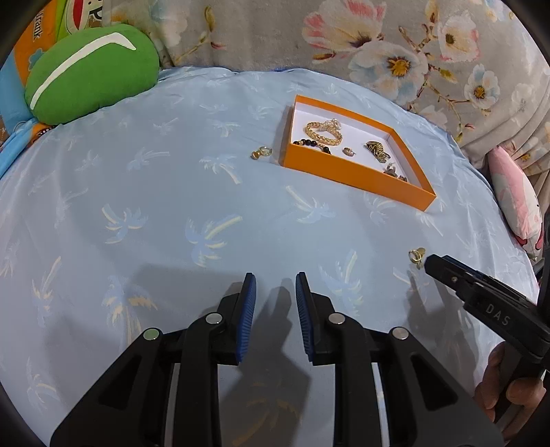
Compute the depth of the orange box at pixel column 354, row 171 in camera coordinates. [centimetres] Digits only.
21.8
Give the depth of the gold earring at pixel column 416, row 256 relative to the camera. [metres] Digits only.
0.183
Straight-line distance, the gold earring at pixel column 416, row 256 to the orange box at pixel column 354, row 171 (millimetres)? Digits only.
115
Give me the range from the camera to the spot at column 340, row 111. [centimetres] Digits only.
34.6
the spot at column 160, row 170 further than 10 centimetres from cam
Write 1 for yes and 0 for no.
1
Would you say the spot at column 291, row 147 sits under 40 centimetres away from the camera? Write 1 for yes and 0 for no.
1
